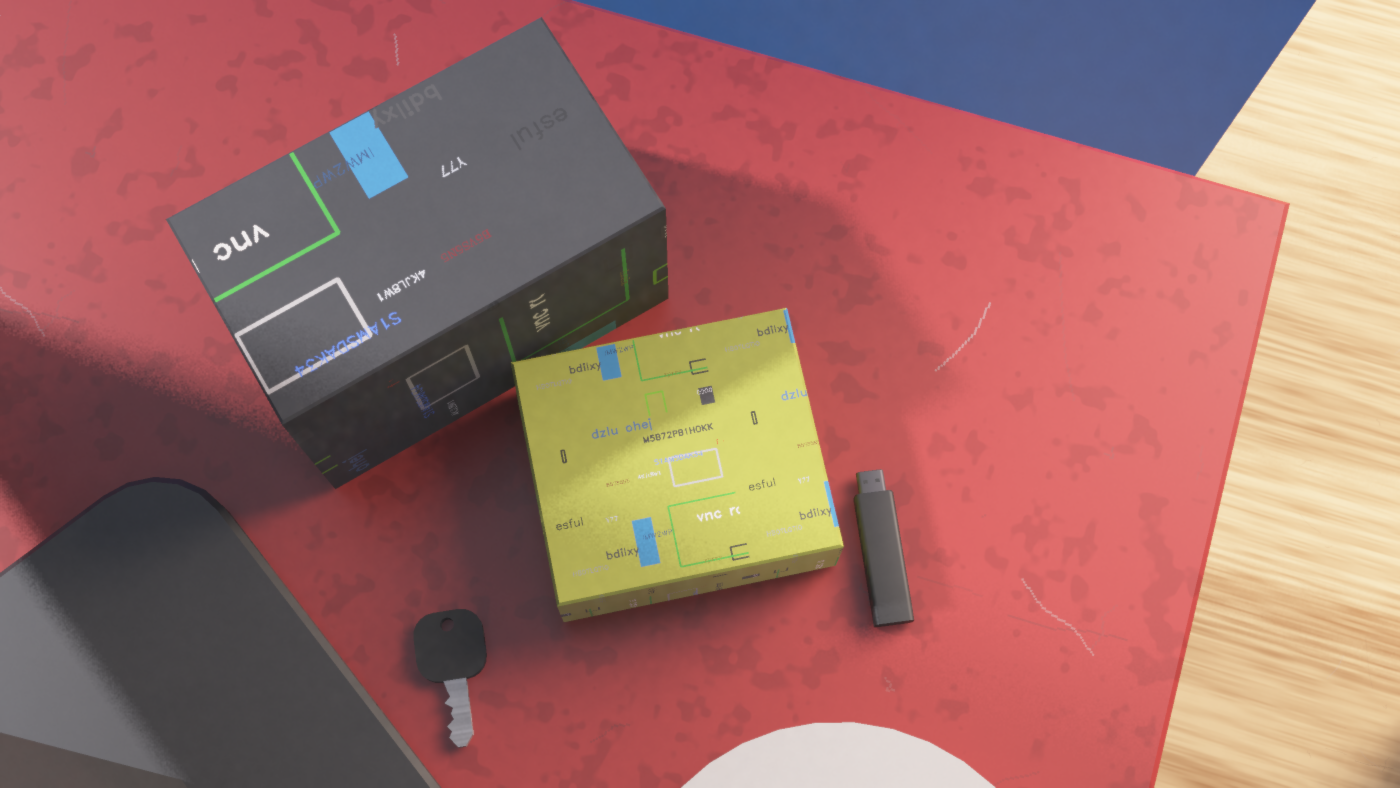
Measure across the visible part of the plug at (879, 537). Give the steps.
Physical span: about 4.6 cm
Edges: (868, 471), (894, 624)
Span in the image = sqrt((894 - 868)^2 + (624 - 471)^2) = 155 px
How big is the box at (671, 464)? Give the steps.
Physical span: about 8.2 cm
Edges: (535, 492), (817, 436)
Span in the image = sqrt((817 - 535)^2 + (492 - 436)^2) = 288 px
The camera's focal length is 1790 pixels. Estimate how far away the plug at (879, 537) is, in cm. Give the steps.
Depth = focal length * physical span / span in the image = 1790 * 4.6 / 155 = 53.1 cm
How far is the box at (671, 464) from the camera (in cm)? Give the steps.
Depth = focal length * physical span / span in the image = 1790 * 8.2 / 288 = 51.0 cm
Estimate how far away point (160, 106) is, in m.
0.571
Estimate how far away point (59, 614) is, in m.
0.516
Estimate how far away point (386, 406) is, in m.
0.497
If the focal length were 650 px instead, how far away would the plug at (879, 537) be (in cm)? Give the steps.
Depth = focal length * physical span / span in the image = 650 * 4.6 / 155 = 19.3 cm
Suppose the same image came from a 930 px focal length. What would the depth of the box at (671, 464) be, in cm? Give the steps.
Depth = focal length * physical span / span in the image = 930 * 8.2 / 288 = 26.5 cm
